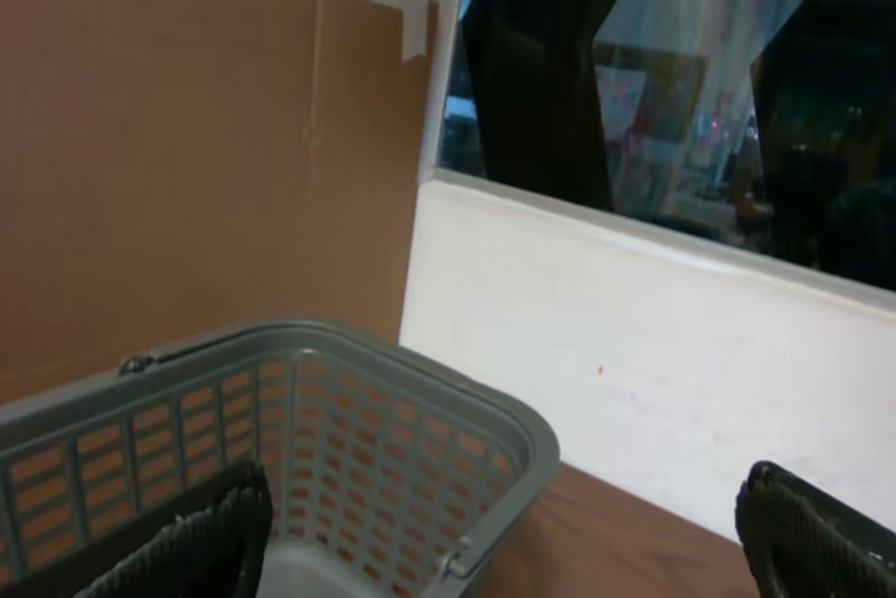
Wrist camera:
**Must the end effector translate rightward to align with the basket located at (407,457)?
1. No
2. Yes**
1

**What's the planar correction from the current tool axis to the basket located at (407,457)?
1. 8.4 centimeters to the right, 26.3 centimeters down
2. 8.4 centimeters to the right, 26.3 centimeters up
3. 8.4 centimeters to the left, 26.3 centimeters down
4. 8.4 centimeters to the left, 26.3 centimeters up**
3

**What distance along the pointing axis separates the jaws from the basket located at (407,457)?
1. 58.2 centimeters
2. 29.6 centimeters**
2

